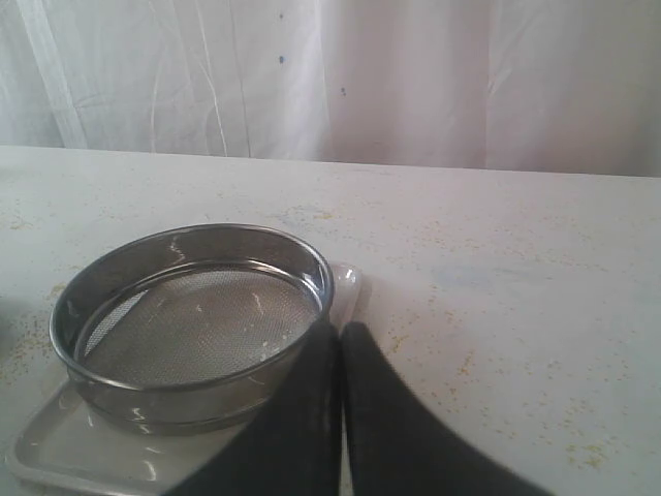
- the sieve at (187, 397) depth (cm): 30.6
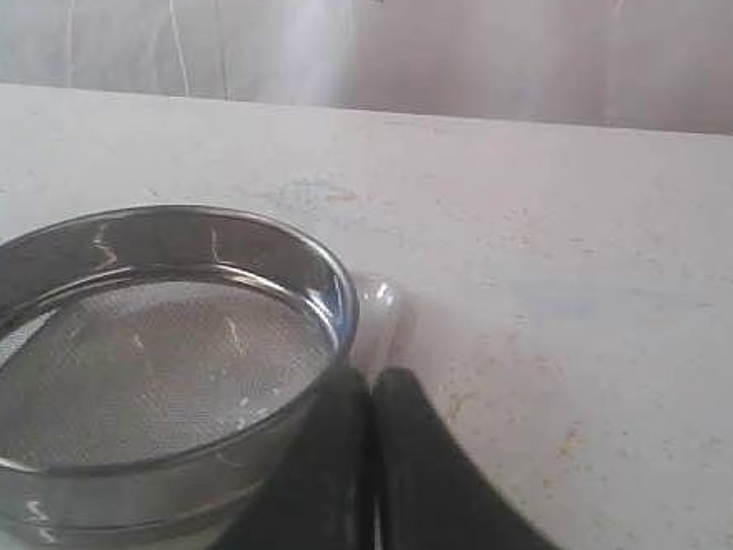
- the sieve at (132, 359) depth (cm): 43.9
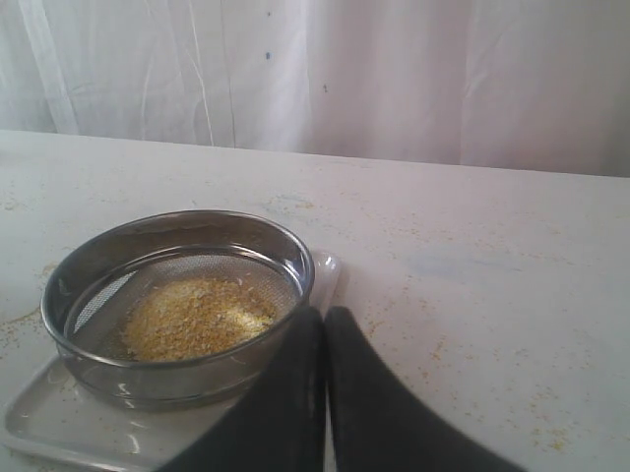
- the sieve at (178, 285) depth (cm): 43.7
